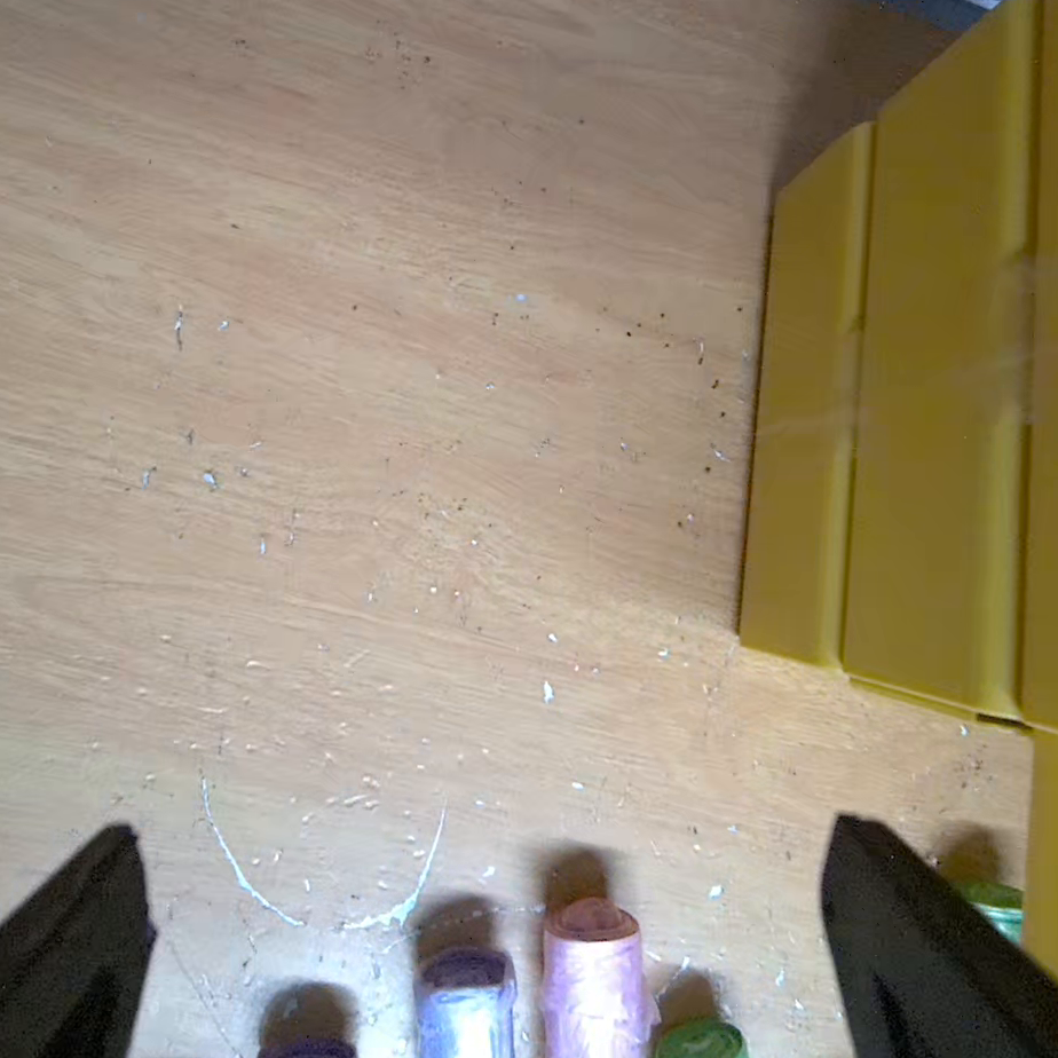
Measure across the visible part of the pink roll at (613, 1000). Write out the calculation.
True span ≈ 4.2 cm
Edges: (542, 1000), (652, 1000)
Span in the image = 652 - 542 = 110 px
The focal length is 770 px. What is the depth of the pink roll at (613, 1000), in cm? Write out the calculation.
Depth = focal length * true span / span in the image = 770 * 4.2 / 110 = 29.4 cm
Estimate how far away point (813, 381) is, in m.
0.31
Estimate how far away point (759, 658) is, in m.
0.35
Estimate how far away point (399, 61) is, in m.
0.36
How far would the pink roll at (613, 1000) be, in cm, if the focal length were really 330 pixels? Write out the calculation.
Depth = focal length * true span / span in the image = 330 * 4.2 / 110 = 12.6 cm
